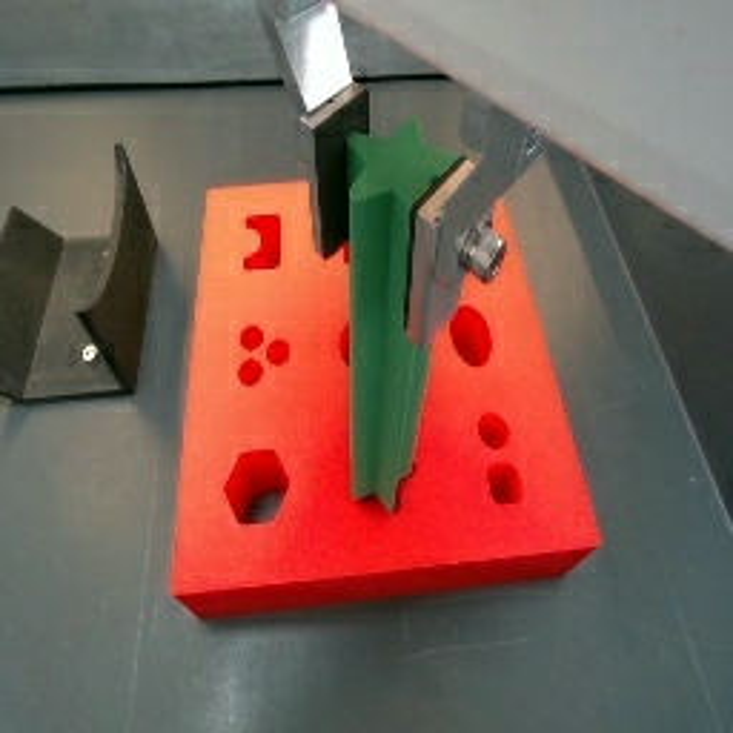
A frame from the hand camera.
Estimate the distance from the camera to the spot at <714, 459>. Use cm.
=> 30.7
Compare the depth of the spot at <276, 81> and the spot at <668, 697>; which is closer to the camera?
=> spot at <668, 697>
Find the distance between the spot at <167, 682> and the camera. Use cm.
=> 24.9
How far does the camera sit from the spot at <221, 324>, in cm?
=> 29.0
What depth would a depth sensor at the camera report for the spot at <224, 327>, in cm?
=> 29.0
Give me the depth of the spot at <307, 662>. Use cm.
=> 25.5
